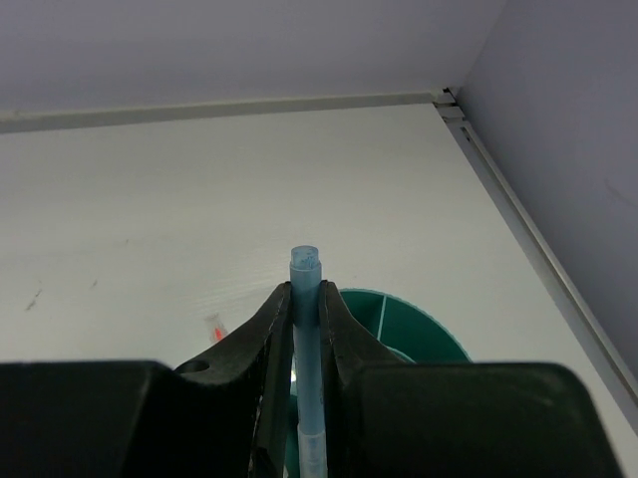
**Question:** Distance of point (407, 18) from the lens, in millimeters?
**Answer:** 453 millimeters.

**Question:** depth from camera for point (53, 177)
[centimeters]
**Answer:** 36.4 centimeters.

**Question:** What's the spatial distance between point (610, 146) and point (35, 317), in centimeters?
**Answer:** 52.4 centimeters.

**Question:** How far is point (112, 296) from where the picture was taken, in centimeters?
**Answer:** 31.3 centimeters.

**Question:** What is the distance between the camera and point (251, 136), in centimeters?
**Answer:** 43.6 centimeters.

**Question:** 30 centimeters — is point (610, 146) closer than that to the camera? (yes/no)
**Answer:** No.

